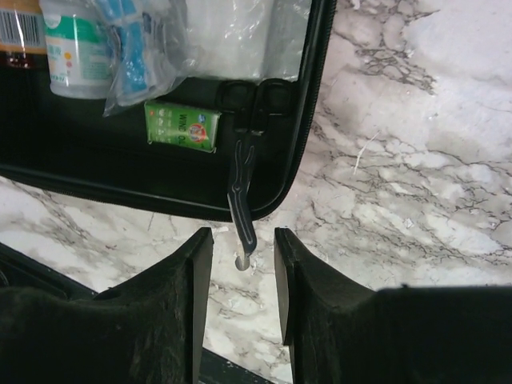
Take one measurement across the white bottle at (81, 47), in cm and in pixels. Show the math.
True size ~ 4.1 cm
Endpoints: (47, 52), (107, 44)
Size in pixels = sqrt((107 - 47)**2 + (52 - 44)**2) = 61 px
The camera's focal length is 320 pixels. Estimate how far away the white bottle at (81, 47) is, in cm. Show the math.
Depth = focal length * true size / size in pixels = 320 * 4.1 / 61 = 21.5 cm
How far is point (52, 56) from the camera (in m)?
0.223
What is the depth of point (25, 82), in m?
0.271
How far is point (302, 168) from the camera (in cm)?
28.6
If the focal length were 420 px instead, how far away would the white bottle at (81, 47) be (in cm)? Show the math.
Depth = focal length * true size / size in pixels = 420 * 4.1 / 61 = 28.2 cm
